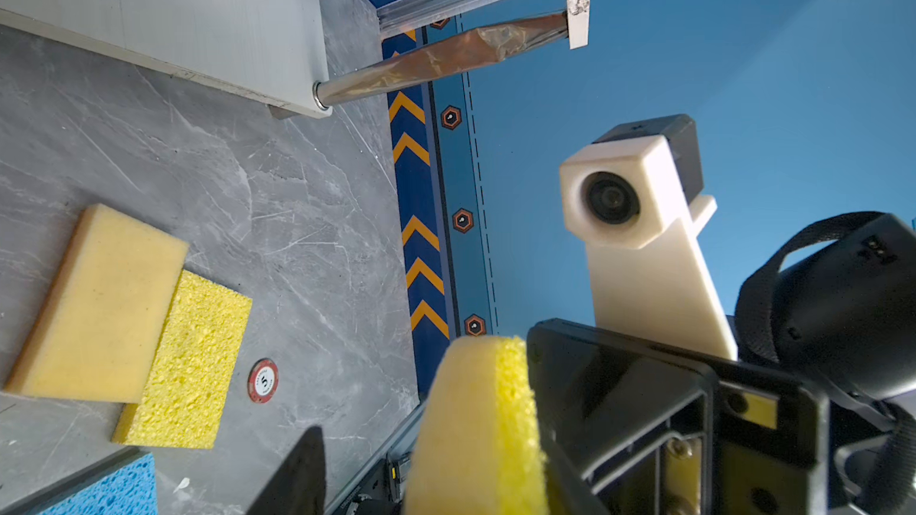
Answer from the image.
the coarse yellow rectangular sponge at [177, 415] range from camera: 0.310 m
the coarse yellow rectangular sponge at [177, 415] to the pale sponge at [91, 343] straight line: 0.088 m
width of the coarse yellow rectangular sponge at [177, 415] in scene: 0.069 m
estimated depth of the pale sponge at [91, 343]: 0.258 m
